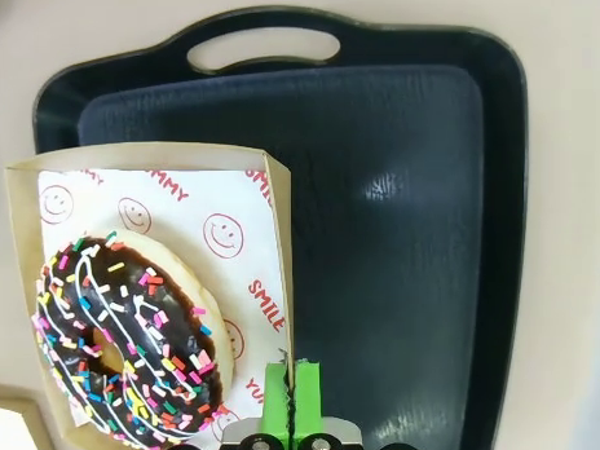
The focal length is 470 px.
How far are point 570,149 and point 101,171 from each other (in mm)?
266

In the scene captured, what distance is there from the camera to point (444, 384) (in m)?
0.30

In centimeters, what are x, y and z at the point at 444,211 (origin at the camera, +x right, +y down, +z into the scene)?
(8.7, -0.9, 27.3)

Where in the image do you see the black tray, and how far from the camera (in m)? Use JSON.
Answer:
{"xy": [385, 203], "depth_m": 0.274}

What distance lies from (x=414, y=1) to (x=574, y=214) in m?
0.17

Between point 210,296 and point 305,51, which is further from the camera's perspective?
point 305,51

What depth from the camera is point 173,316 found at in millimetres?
153

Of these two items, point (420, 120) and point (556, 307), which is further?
point (556, 307)

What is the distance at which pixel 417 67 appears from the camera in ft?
0.83

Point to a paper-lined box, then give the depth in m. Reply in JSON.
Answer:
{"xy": [159, 182], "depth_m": 0.160}

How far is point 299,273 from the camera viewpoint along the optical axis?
287mm

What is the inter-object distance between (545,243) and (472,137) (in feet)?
0.28

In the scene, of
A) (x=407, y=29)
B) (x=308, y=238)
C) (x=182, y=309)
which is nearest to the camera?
(x=182, y=309)

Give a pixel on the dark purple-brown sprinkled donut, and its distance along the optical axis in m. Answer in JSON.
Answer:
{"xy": [133, 339], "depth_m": 0.159}

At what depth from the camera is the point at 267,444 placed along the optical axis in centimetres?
10.1

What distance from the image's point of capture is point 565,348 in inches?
11.57

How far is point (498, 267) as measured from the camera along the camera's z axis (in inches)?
10.54

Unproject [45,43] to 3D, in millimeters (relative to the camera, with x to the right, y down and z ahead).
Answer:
(-167, -125, 264)

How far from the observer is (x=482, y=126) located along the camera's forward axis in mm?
259

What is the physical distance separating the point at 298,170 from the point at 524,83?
139 millimetres
